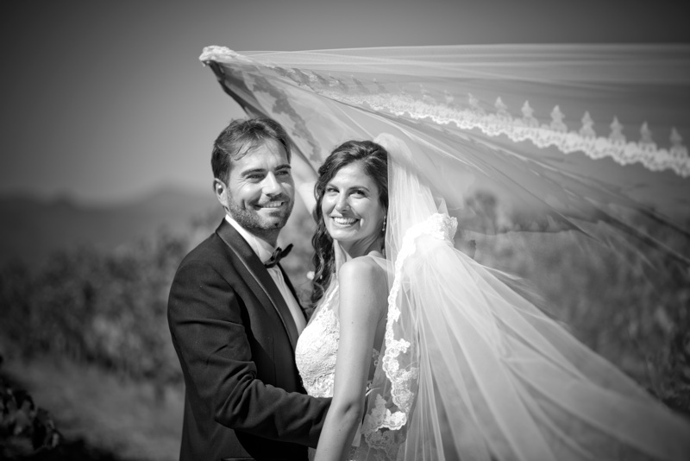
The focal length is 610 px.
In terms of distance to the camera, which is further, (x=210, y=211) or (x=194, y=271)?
(x=210, y=211)

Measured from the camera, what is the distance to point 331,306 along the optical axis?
8.76ft

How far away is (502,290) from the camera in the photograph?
2330mm

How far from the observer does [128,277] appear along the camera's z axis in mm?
8547

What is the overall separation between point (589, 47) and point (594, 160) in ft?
1.43

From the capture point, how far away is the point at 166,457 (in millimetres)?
7094

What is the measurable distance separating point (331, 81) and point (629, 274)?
171 cm

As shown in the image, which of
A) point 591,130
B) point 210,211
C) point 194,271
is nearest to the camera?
point 591,130

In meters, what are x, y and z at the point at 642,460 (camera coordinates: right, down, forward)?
(0.90, 0.70, 1.86)

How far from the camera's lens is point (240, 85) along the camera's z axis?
11.0ft

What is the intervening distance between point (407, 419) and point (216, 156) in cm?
154

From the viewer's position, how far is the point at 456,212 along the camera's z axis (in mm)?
2650

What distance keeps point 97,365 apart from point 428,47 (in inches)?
300

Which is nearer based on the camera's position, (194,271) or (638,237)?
(638,237)

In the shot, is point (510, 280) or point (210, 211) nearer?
point (510, 280)

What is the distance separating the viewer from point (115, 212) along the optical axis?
11109mm

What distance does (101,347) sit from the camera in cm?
862

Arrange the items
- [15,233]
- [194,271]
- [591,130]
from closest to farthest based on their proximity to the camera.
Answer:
[591,130] < [194,271] < [15,233]

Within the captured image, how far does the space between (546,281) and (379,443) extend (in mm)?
1019

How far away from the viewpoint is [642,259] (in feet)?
7.45

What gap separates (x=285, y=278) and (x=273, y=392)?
0.87m

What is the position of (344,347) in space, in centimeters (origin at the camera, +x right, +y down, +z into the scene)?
(0, 45, 237)

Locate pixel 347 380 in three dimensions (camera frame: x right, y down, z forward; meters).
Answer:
(0.01, 0.57, 2.33)
